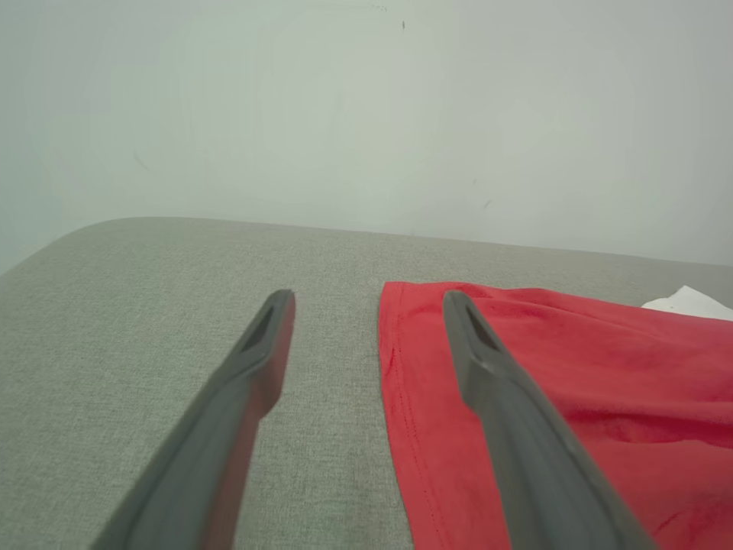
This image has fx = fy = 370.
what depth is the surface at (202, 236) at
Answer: 41.5 centimeters
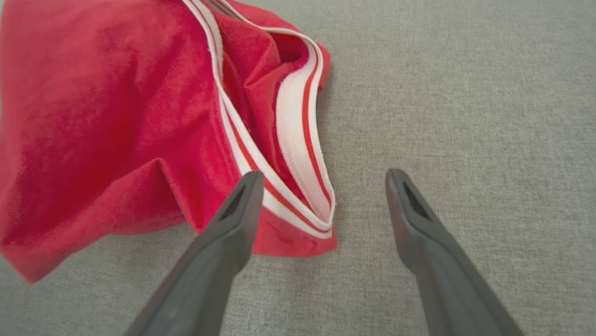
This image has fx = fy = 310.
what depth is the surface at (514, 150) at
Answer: 16.5 centimeters
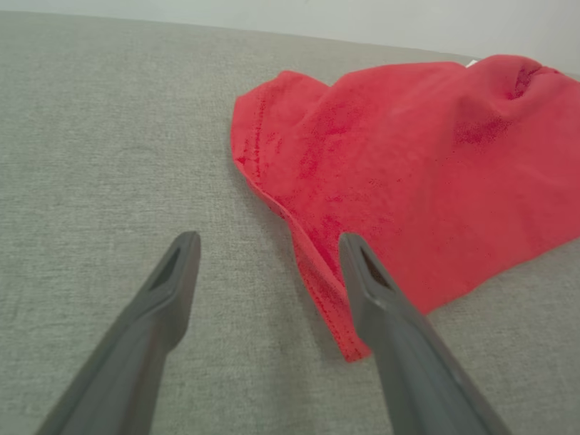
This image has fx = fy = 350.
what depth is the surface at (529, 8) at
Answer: 63.9 centimeters
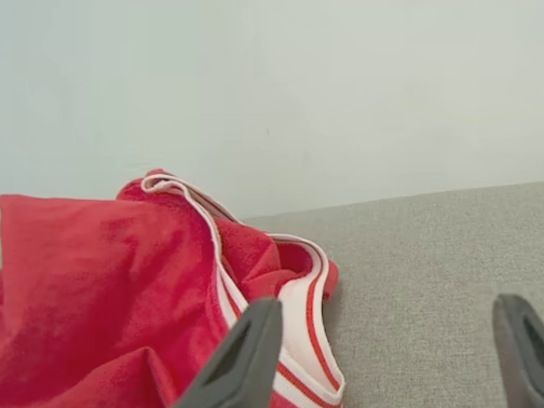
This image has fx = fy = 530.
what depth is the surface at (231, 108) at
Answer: 68.9 centimeters
